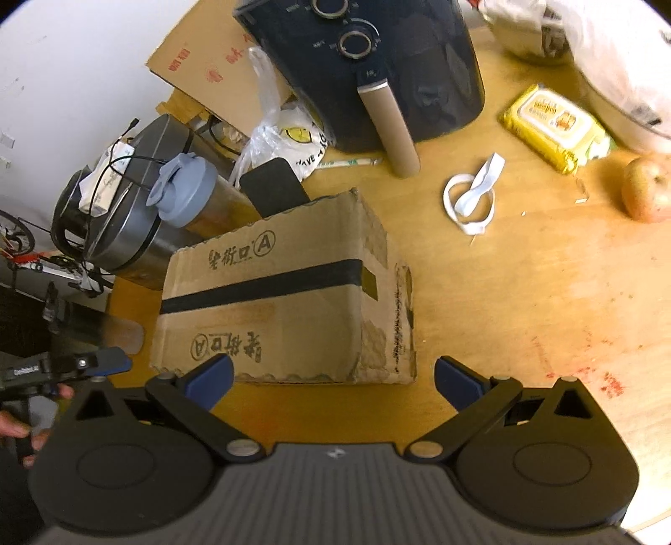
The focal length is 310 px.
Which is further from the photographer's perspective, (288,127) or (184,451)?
(288,127)

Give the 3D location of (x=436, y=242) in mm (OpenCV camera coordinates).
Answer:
(109, -46, 348)

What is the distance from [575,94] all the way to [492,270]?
0.338 meters

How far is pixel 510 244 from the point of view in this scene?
1.005ft

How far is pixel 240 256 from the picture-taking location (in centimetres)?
25.4

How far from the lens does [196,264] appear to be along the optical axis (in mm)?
283

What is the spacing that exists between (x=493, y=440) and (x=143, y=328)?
76.0 centimetres

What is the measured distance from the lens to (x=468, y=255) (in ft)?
1.068

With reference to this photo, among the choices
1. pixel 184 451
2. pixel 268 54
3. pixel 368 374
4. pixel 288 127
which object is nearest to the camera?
pixel 184 451

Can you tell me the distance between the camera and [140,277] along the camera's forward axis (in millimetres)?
459

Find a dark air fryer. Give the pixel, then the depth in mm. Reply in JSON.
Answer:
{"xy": [378, 63], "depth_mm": 267}

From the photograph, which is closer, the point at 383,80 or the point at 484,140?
the point at 383,80

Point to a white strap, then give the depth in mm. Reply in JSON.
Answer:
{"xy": [472, 197], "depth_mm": 319}

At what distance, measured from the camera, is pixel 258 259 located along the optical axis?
24.1 cm

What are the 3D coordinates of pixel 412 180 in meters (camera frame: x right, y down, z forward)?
(0.092, -0.134, 0.389)

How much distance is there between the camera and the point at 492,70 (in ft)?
1.280

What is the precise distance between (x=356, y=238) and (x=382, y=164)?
0.847 ft

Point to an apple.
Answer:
(646, 195)

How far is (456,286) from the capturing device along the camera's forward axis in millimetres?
321

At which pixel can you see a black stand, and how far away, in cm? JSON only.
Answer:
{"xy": [273, 187], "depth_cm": 32.2}

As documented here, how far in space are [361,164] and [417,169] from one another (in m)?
0.116
